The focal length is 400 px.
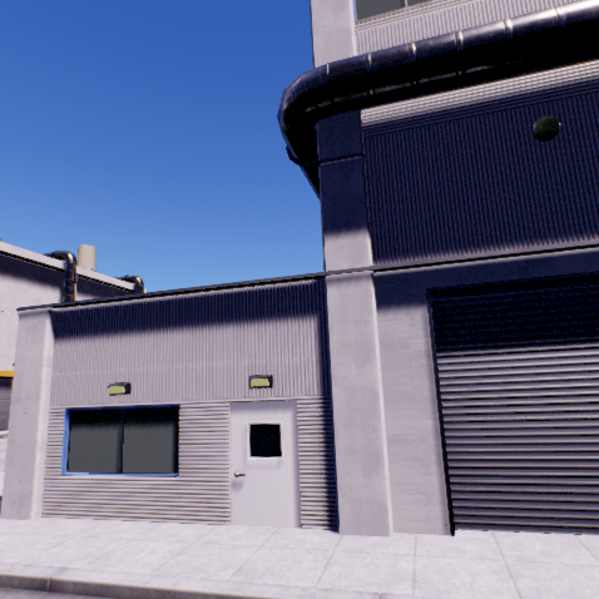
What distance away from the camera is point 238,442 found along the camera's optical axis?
27.5ft

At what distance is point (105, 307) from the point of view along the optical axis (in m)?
9.97

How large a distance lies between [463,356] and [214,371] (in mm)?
5157

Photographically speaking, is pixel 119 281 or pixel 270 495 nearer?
pixel 270 495

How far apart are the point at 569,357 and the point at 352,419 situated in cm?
410

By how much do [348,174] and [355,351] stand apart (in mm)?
3720

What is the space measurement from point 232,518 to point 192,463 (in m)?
1.39

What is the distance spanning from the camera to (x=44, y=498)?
31.1 feet

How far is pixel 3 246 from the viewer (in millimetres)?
35169

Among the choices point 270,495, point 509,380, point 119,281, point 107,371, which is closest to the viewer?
point 509,380

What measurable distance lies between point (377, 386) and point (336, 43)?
768 cm

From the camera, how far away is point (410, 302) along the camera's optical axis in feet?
25.7

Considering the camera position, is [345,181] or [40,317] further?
[40,317]

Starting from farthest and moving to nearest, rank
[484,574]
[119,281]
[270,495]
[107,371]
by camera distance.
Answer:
1. [119,281]
2. [107,371]
3. [270,495]
4. [484,574]

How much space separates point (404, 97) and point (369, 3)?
333 cm

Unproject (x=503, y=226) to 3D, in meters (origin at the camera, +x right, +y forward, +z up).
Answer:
(3.93, 7.58, 1.40)

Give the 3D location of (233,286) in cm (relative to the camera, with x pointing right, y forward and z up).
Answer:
(-141, 881, 28)

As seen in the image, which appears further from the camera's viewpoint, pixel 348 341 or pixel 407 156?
pixel 407 156

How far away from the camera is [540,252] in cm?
720

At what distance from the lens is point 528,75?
26.1 ft

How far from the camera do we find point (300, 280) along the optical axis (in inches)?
335

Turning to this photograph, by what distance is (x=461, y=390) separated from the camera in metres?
7.52

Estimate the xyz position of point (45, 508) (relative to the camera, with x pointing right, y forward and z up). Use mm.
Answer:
(-5829, 9409, -4826)
